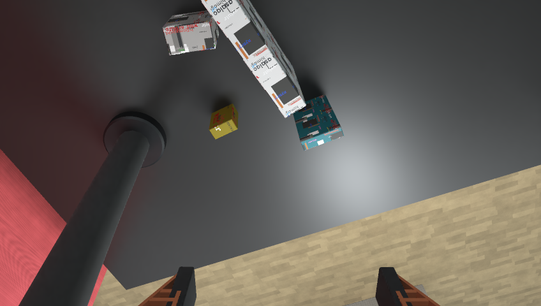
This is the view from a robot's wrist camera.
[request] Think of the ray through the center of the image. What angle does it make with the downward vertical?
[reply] About 32 deg.
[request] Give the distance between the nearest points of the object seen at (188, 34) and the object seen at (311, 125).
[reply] About 5.9 inches.
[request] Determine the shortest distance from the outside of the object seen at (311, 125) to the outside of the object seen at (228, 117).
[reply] About 3.2 inches.
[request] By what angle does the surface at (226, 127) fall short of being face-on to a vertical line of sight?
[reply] About 0 deg.
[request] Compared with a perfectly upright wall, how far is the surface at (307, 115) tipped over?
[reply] About 0 deg.
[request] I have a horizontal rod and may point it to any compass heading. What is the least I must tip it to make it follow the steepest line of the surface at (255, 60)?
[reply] About 0 deg.
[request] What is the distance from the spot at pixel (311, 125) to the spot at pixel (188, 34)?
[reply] About 7.5 inches.
